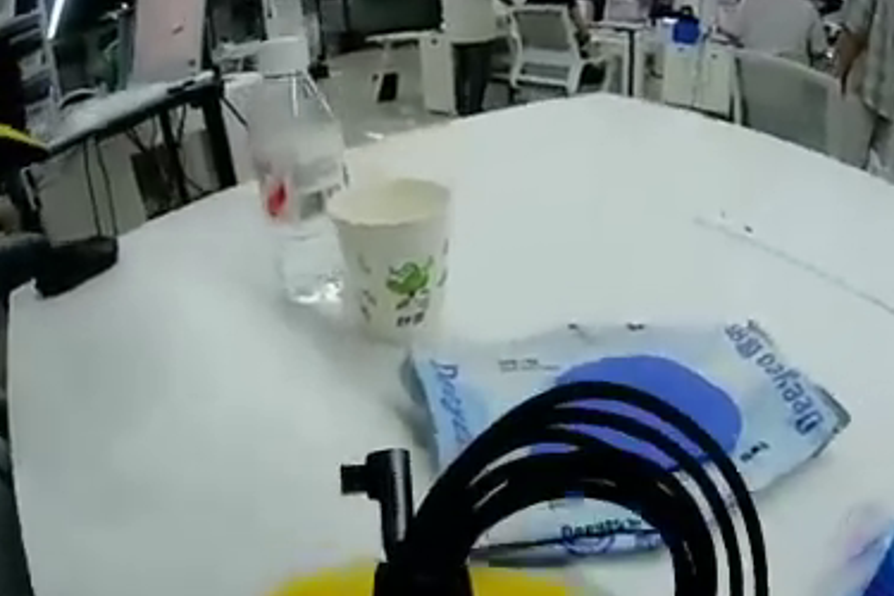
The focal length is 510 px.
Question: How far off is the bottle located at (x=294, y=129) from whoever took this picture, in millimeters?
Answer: Depth: 276 millimeters.

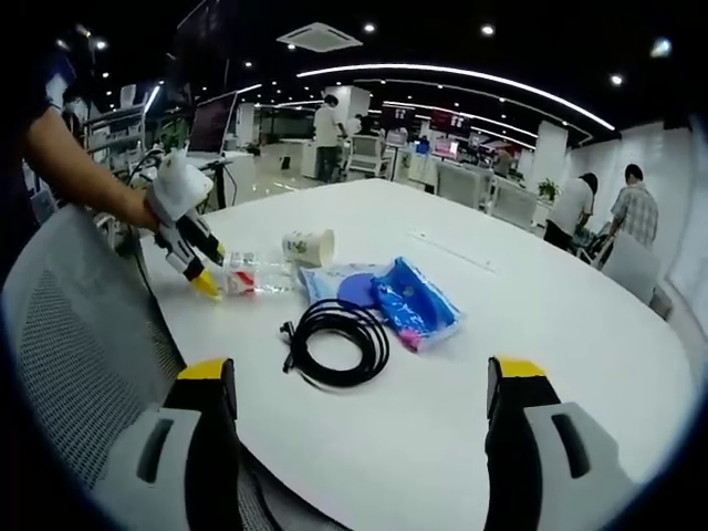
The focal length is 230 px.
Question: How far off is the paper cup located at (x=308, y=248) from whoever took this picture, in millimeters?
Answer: Depth: 399 millimeters.

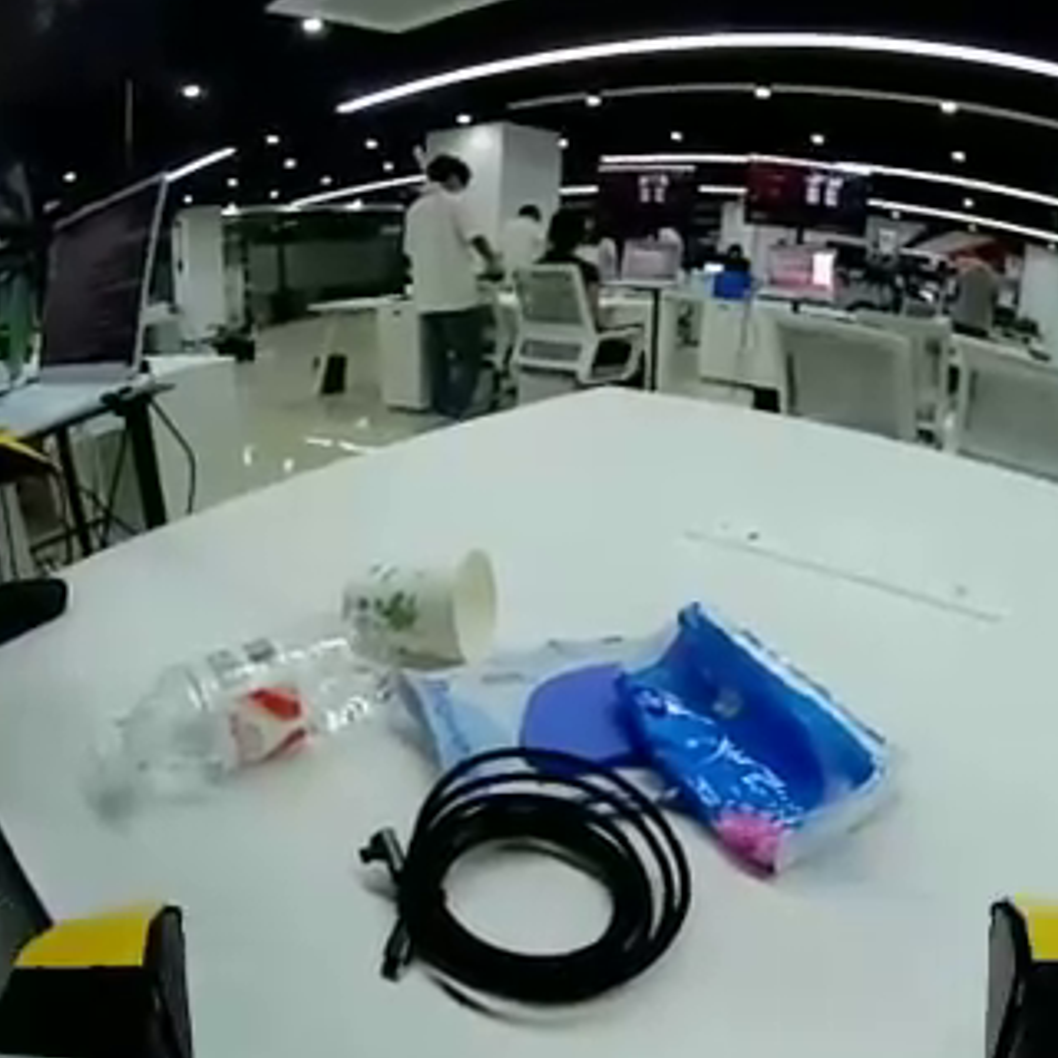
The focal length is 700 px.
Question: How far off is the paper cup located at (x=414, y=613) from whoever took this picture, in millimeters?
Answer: Depth: 404 millimeters.

